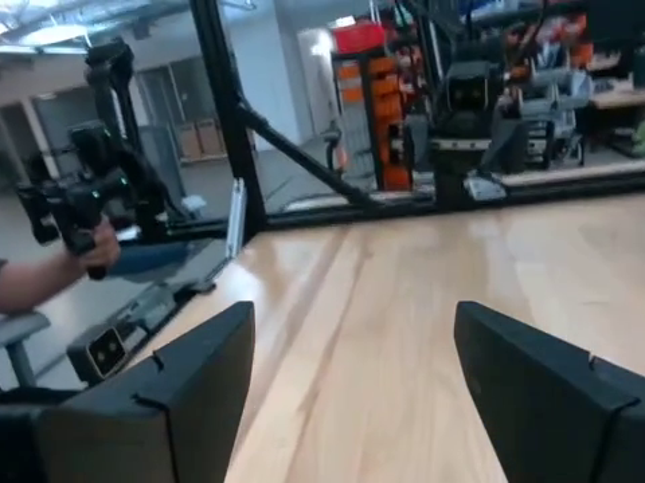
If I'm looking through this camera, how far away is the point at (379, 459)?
Approximately 29.3cm.
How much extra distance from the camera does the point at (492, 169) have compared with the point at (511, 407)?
37.1cm more distance.
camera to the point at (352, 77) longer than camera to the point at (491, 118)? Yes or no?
Yes
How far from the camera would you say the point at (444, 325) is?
The depth is 43.0cm.
